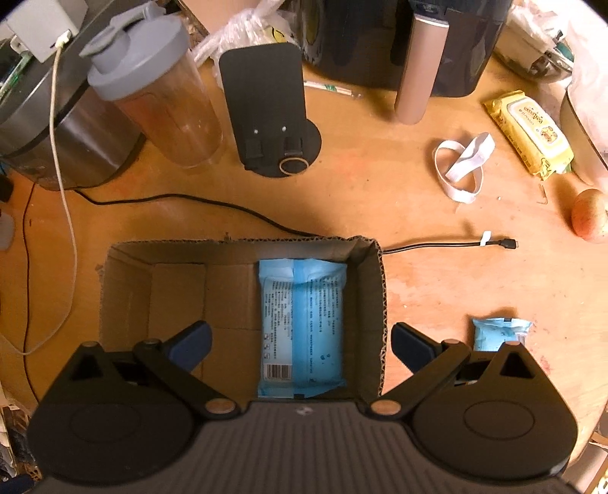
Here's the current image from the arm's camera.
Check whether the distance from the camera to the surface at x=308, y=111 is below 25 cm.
No.
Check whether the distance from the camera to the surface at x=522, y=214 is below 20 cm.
No.
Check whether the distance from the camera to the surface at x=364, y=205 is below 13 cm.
No.
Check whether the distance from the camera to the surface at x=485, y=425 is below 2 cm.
No.
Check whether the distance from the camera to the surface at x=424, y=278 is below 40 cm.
Yes.
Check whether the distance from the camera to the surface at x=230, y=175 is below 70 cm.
Yes.
